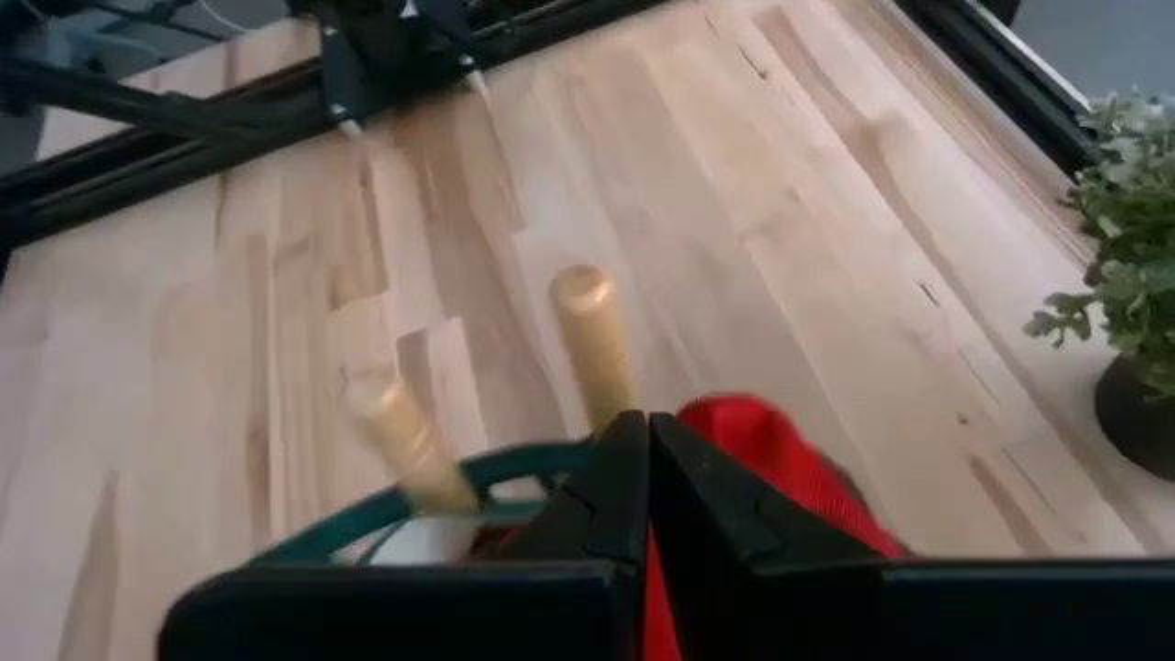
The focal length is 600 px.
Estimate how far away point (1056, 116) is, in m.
0.347
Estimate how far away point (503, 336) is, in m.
0.364
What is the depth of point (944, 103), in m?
0.382
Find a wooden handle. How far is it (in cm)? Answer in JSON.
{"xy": [584, 285], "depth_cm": 15.3}
